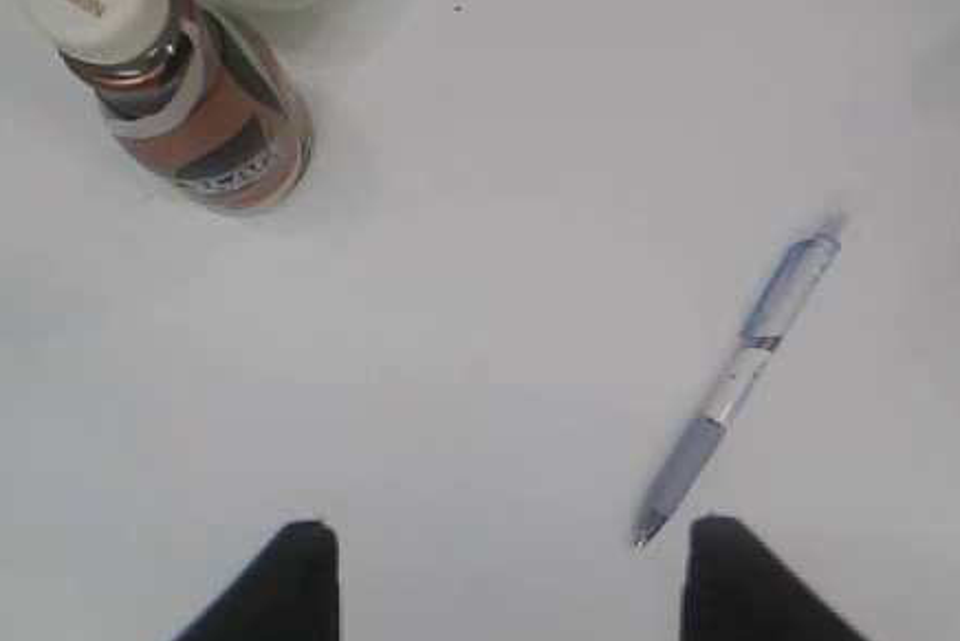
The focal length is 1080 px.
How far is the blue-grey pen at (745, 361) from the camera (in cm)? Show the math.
Actual size ≈ 13.7 cm
Edges: (637, 544), (822, 234)
Size in the image = √((822 - 637)² + (544 - 234)²) = 361 px
Depth = focal length · actual size / size in the image = 1080 · 13.7 / 361 = 41.0 cm
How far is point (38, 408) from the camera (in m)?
0.418
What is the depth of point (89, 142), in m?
0.427
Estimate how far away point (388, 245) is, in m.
0.423
